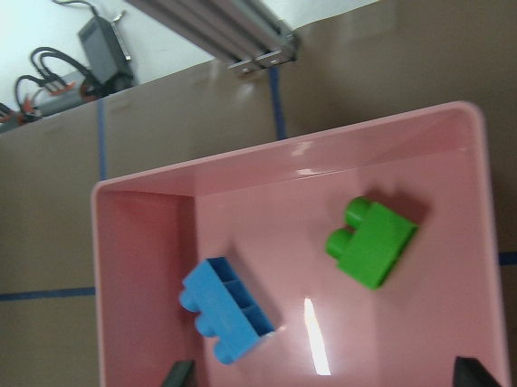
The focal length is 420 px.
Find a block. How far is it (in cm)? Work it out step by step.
Pixel: (232, 316)
Edge pixels: (194, 269), (250, 349)
Size in the image = √((250 − 194)² + (349 − 269)²) = 98 px
Physical size ≈ 9.4 cm
Distance from the camera = focal length × physical size / size in the image = 420 × 9.4 / 98 = 40.3 cm
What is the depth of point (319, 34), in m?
0.400
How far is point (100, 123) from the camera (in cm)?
52.4
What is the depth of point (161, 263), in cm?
44.1
